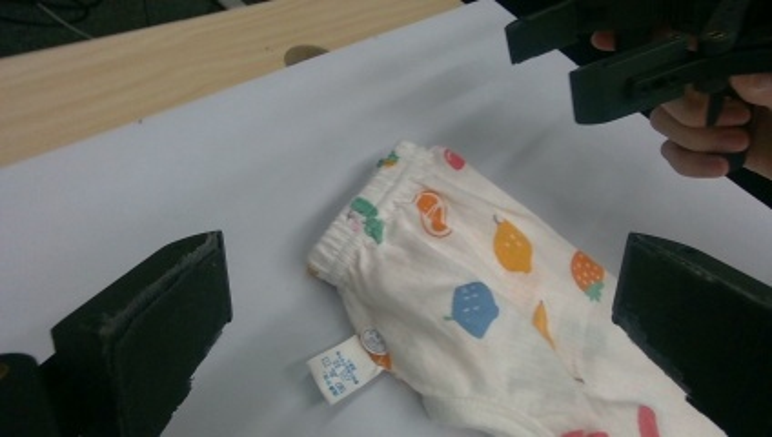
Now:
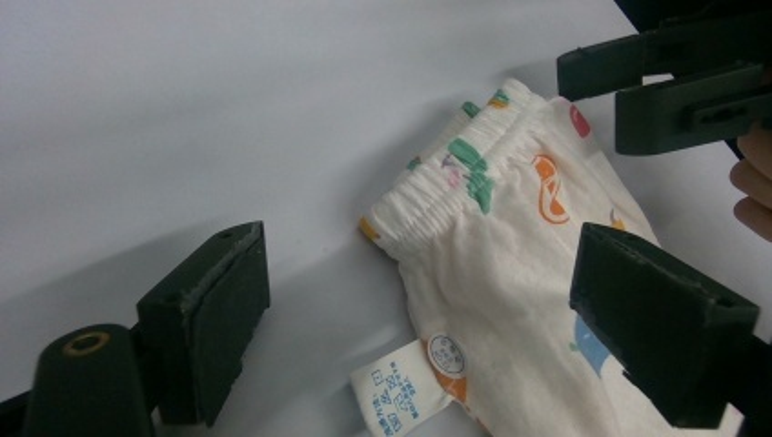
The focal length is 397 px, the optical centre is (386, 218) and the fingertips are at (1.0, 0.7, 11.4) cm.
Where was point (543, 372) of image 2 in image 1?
[435, 338]
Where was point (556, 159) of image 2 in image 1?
[438, 191]
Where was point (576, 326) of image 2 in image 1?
[453, 305]
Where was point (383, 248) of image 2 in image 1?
[324, 280]
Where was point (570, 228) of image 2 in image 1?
[455, 238]
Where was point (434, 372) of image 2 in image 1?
[368, 353]
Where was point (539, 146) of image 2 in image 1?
[421, 186]
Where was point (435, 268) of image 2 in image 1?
[354, 285]
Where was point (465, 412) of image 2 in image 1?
[393, 376]
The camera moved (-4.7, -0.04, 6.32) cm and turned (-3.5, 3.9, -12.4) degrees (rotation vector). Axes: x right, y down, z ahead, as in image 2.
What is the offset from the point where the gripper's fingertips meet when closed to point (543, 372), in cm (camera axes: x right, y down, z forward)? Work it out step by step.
Same point in image 1: (435, 338)
Lens distortion: small
Without the rotation = (435, 338) rotated by (3.5, -3.9, 12.4) degrees = (384, 316)
Parallax in x = 384 - 543 = -159 px
Pixels from centre = 384 - 386 = -2 px
Depth = (focal length * move right - pixels from centre * move ahead) / parallax = (397 * (-4.7) - (-2) * 6.32) / (-159) = (-1865.9 - (-12.64)) / (-159) = -1853.26 / (-159) = 11.7 cm
Right of the camera = (x - centre x) * depth / focal length = (543 - 386) * 11.7 / 397 = 4.6 cm
Down from the camera = (y - centre y) * depth / focal length = (372 - 218) * 11.7 / 397 = 4.5 cm
From the fingertips = (right, down, depth) - fingertips = (4.6, 4.5, 11.7) - (1.0, 0.7, 11.4) = (3.6, 3.8, 0.3) cm
Between the fingers? no
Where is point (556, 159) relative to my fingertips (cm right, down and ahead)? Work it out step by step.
Same point in image 1: (438, 191)
Lens distortion: small
Without the rotation = (438, 191) rotated by (3.5, -3.9, 12.4) degrees = (418, 176)
Parallax in x = 418 - 556 = -138 px
Pixels from centre = 418 - 386 = 32 px
Depth = (focal length * move right - pixels from centre * move ahead) / parallax = (397 * (-4.7) - 32 * 6.32) / (-138) = (-1865.9 - 202.24) / (-138) = -2068.14 / (-138) = 15.0 cm
Right of the camera = (x - centre x) * depth / focal length = (556 - 386) * 15.0 / 397 = 6.4 cm
Down from the camera = (y - centre y) * depth / focal length = (159 - 218) * 15.0 / 397 = -2.2 cm
From the fingertips = (right, down, depth) - fingertips = (6.4, -2.2, 15.0) - (1.0, 0.7, 11.4) = (5.4, -2.9, 3.6) cm
Between the fingers? no
